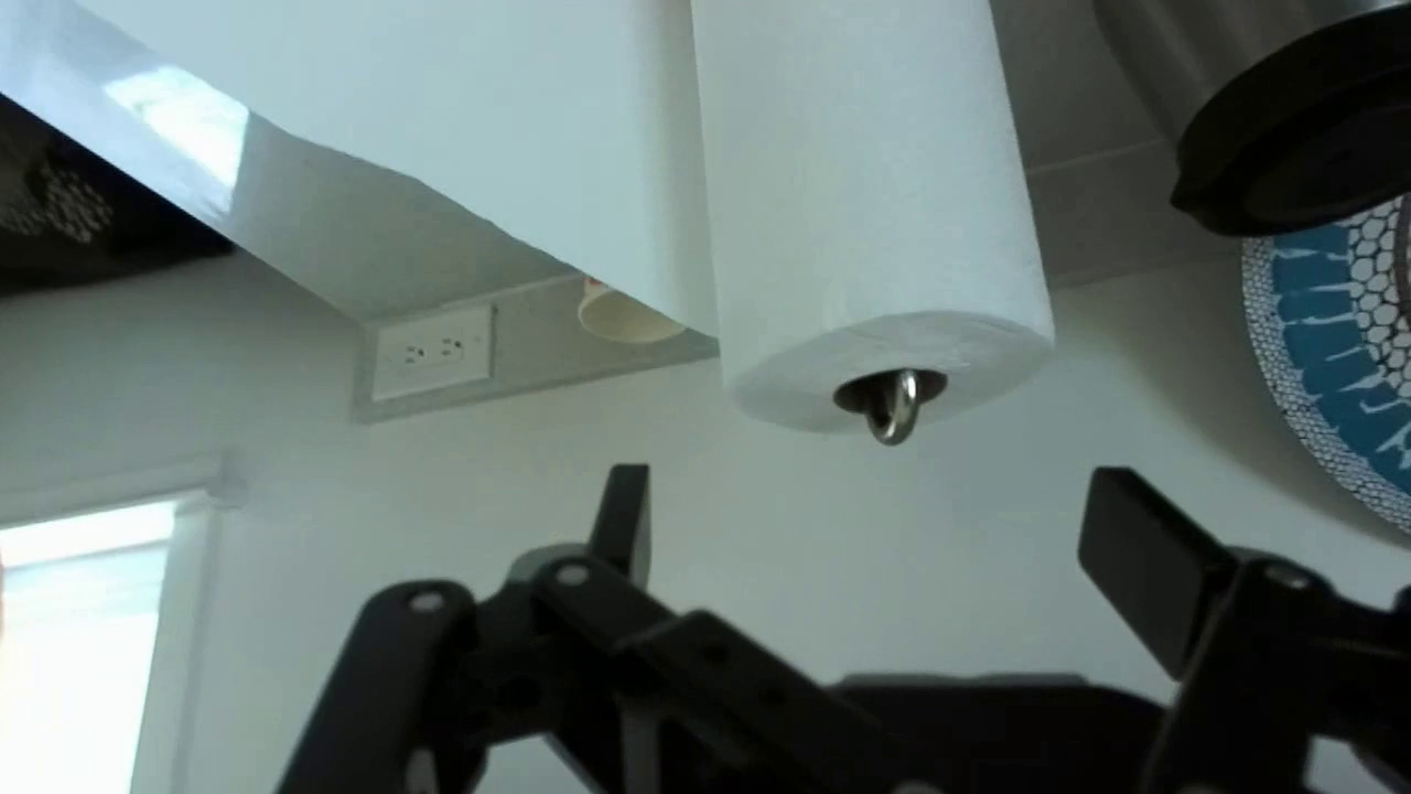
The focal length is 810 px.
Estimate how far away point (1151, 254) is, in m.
0.618
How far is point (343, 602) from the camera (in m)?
0.724
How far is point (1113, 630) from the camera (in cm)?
55.1
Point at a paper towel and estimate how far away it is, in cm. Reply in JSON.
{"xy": [874, 244], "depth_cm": 26.2}
